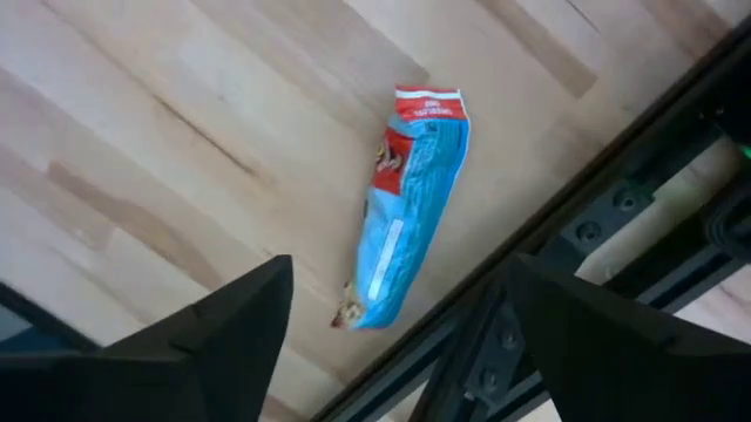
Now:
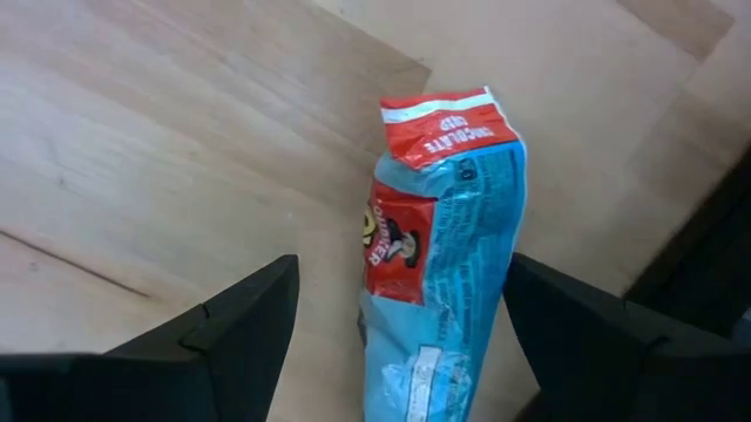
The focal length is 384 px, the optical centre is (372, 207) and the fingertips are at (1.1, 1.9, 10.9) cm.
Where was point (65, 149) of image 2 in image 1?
[228, 79]
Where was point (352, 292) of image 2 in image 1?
[363, 191]
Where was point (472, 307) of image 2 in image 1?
[424, 202]
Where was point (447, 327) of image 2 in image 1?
[410, 210]
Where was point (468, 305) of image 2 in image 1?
[423, 200]
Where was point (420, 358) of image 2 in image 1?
[393, 225]
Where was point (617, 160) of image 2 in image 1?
[526, 144]
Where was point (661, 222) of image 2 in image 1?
[549, 186]
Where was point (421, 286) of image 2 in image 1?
[399, 184]
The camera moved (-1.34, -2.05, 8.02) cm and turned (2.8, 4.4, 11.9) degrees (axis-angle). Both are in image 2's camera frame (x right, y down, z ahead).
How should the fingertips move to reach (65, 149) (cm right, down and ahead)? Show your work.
Same point in image 1: (228, 79)
Lens distortion: small
Corrected for the turn = (228, 79) rotated by (-2.8, -4.4, -11.9) degrees = (173, 131)
Disparity in x = 173 - 65 = 108 px
Pixels from centre = 173 - 372 = -199 px
Depth = (focal length * move right - pixels from centre * move ahead) / disparity = (384 * (-1.34) - (-199) * 8.02) / 108 = (-514.56 - (-1595.98)) / 108 = 1081.42 / 108 = 10.0 cm
Right of the camera = (x - centre x) * depth / focal length = (65 - 372) * 10.0 / 384 = -8.0 cm
Down from the camera = (y - centre y) * depth / focal length = (149 - 207) * 10.0 / 384 = -1.5 cm
From the fingertips = (right, down, depth) - fingertips = (-8.0, -1.5, 10.0) - (1.1, 1.9, 10.9) = (-9.1, -3.4, -0.9) cm
If I closed now, would that point be between the fingertips? no
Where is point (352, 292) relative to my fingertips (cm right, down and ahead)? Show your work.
Same point in image 1: (363, 191)
Lens distortion: small
Corrected for the turn = (363, 191) rotated by (-2.8, -4.4, -11.9) degrees = (332, 215)
Disparity in y = 215 - 292 = -77 px
Pixels from centre = 215 - 207 = 8 px
Depth = (focal length * move down - pixels from centre * move ahead) / disparity = (384 * (-2.05) - 8 * 8.02) / (-77) = (-787.2 - 64.16) / (-77) = -851.36 / (-77) = 11.1 cm
Right of the camera = (x - centre x) * depth / focal length = (352 - 372) * 11.1 / 384 = -0.6 cm
Down from the camera = (y - centre y) * depth / focal length = (292 - 207) * 11.1 / 384 = 2.5 cm
From the fingertips = (right, down, depth) - fingertips = (-0.6, 2.5, 11.1) - (1.1, 1.9, 10.9) = (-1.7, 0.6, 0.2) cm
If I closed now, would that point be between the fingertips? yes
